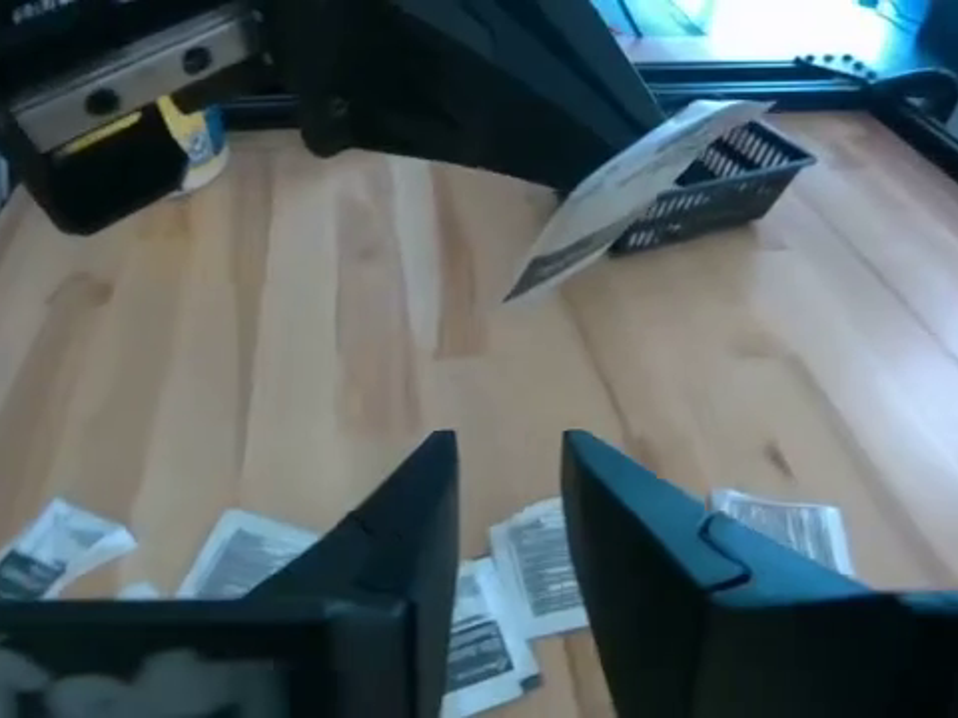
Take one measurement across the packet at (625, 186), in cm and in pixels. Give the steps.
Actual span: about 1.1 cm
Edge pixels: (605, 163), (646, 210)
Span in the image = sqrt((646 - 605)^2 + (210 - 163)^2) = 62 px
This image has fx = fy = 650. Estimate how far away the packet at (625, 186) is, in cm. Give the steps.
Distance from the camera = focal length * actual span / span in the image = 650 * 1.1 / 62 = 11.5 cm
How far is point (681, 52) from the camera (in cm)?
66.1
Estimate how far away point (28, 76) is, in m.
0.117
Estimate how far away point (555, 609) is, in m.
0.262
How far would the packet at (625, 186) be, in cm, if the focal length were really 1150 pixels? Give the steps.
Distance from the camera = focal length * actual span / span in the image = 1150 * 1.1 / 62 = 20.4 cm
